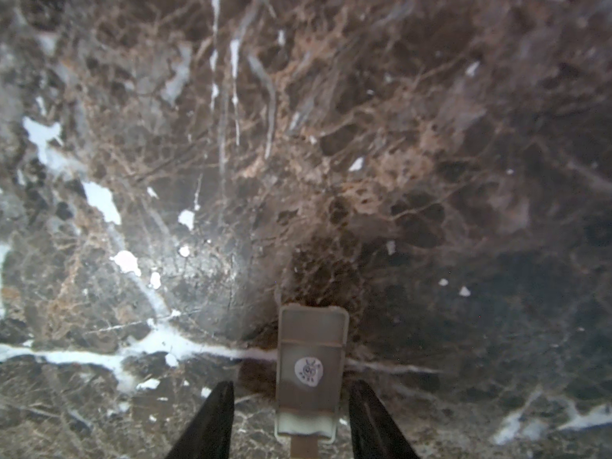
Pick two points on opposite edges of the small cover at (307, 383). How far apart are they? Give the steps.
Physical size ≈ 2.3 cm
Opposite edges: (275, 382), (341, 386)
Apparent size = √((341 - 275)² + (386 - 382)²) = 66 px
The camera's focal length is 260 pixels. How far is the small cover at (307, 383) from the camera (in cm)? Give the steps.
Distance from the camera = focal length · physical size / apparent size = 260 · 2.3 / 66 = 9.1 cm
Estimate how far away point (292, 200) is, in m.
0.083
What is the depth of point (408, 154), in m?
0.078
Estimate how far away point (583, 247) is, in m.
0.082
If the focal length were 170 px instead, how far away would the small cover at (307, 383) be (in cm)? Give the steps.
Distance from the camera = focal length · physical size / apparent size = 170 · 2.3 / 66 = 5.9 cm
